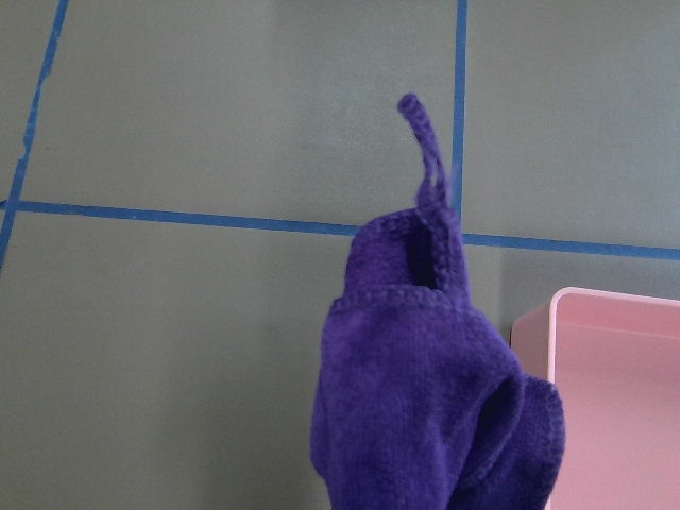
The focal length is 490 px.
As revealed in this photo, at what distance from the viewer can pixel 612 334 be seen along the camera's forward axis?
0.422 m

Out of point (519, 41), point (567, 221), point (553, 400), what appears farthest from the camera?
point (519, 41)

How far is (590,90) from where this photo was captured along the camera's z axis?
476mm

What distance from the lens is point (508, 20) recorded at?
1.614 ft

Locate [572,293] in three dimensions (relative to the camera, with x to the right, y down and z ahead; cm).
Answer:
(15.6, 2.7, 33.1)

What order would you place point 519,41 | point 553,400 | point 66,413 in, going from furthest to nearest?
point 519,41 → point 66,413 → point 553,400

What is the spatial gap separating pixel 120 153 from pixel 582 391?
0.462 m

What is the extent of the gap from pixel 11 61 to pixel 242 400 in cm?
40.1

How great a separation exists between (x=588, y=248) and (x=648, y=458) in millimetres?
180

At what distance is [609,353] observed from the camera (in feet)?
1.374

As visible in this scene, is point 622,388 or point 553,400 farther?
point 622,388

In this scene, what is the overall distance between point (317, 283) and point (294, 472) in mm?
157

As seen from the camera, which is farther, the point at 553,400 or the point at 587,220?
the point at 587,220

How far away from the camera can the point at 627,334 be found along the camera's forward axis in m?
0.422

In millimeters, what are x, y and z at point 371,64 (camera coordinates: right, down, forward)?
(29, -185, 480)

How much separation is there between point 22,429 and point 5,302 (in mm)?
110

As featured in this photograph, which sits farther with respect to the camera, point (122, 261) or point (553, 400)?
point (122, 261)

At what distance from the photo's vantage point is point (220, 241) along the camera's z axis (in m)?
0.442

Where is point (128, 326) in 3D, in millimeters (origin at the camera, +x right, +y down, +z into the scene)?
(-185, 63, 425)

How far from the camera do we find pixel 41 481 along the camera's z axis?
39.8cm

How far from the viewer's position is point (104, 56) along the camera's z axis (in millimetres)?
481

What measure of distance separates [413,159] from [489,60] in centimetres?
13.0

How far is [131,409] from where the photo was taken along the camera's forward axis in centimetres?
41.1
